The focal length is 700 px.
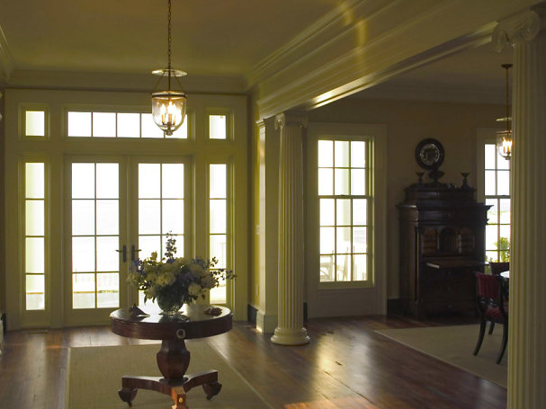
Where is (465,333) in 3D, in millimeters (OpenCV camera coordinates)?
(2243, 1502, 8237)

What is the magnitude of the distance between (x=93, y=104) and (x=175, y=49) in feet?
6.04

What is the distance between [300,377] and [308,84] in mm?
2753

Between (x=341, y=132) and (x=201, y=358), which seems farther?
(x=341, y=132)

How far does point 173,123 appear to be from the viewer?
5632 millimetres

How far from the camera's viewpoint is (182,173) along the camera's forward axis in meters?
8.88

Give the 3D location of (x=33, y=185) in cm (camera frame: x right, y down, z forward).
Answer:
(-290, -23, 835)

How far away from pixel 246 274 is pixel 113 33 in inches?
149

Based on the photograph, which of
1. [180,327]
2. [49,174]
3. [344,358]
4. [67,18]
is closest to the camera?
[180,327]

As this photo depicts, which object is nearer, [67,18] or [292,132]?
[67,18]

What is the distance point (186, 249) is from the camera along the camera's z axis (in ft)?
28.9

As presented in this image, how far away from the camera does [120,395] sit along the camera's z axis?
5.23 meters

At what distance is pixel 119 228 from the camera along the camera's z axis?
8579mm

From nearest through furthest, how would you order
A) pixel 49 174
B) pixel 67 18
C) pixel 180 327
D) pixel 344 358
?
pixel 180 327
pixel 67 18
pixel 344 358
pixel 49 174

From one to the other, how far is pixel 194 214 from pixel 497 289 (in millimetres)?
3851

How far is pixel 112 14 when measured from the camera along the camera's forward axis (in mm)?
5767

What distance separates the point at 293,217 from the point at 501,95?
12.7ft

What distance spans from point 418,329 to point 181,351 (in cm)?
398

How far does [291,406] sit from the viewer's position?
5.30 meters

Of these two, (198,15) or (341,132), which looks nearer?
(198,15)

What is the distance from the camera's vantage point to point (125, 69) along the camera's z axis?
26.9 ft

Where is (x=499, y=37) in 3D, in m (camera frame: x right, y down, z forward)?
(1.25, -0.92, 3.89)

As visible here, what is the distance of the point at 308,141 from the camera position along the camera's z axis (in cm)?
914
